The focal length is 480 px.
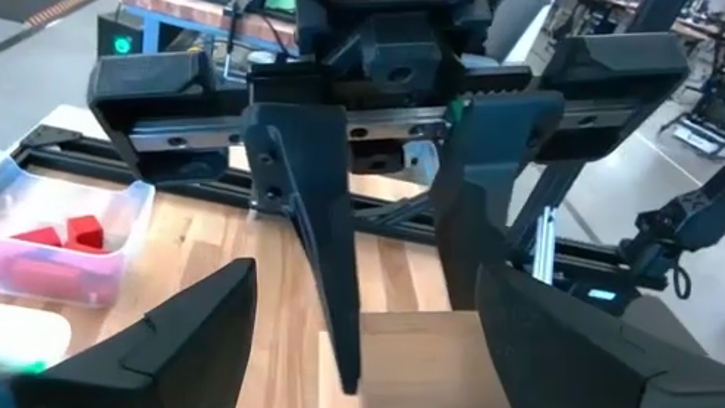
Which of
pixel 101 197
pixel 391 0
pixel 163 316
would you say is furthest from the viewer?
pixel 101 197

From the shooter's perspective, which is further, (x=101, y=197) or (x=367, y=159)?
(x=101, y=197)

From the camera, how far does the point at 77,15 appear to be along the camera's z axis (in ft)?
11.424

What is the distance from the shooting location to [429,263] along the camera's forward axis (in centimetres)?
70.1

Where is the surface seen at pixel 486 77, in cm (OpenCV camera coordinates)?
(4.0, -4.2, 15.8)

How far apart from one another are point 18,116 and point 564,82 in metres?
2.779

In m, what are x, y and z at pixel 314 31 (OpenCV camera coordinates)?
(-0.015, -0.052, 0.142)

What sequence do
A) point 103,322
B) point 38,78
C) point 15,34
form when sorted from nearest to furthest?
point 103,322 → point 38,78 → point 15,34

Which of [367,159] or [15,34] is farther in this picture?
[15,34]

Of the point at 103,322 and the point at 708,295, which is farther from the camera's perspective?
the point at 708,295

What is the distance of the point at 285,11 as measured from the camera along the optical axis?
1.664 meters

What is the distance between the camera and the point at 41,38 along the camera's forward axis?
9.918 feet

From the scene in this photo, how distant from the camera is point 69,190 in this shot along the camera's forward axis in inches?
22.59

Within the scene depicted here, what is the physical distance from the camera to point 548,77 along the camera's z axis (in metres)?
0.159

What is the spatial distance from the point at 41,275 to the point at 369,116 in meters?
0.430

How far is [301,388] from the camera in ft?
1.539

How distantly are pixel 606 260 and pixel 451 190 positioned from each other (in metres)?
0.772

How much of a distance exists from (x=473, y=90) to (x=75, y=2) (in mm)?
4574

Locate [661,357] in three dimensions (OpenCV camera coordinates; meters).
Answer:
(0.041, 0.021, 0.068)

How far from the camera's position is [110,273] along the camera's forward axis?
448mm

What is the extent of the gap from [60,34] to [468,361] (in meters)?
3.888

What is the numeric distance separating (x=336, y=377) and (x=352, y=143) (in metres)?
0.377

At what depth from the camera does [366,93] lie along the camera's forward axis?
15.5cm
